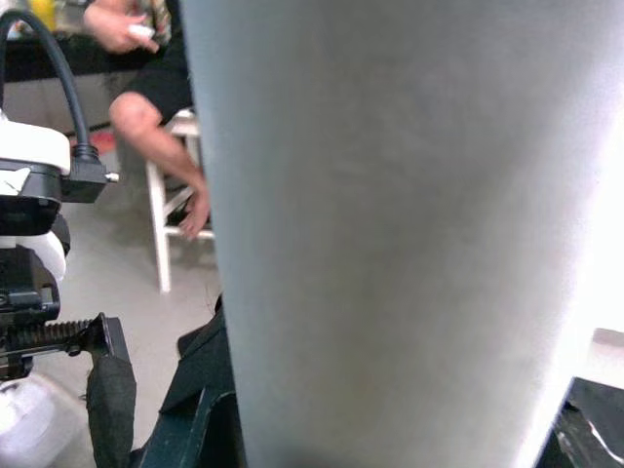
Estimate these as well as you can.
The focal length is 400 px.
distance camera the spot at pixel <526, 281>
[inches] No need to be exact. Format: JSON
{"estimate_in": 2}
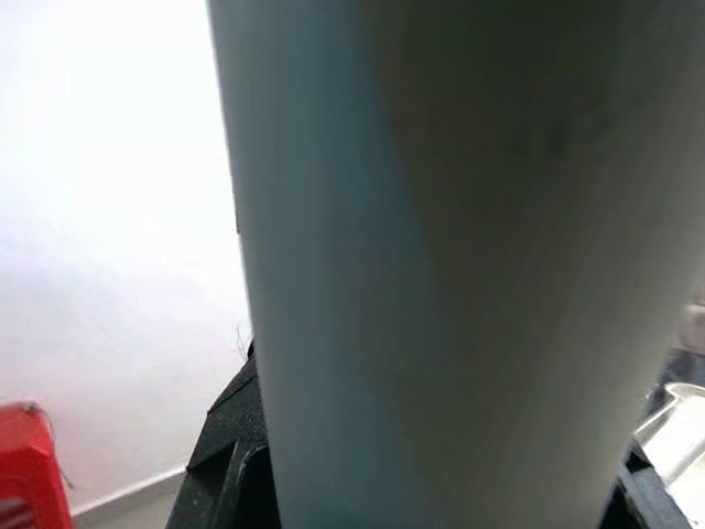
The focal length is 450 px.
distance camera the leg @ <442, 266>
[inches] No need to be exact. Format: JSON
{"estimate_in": 2}
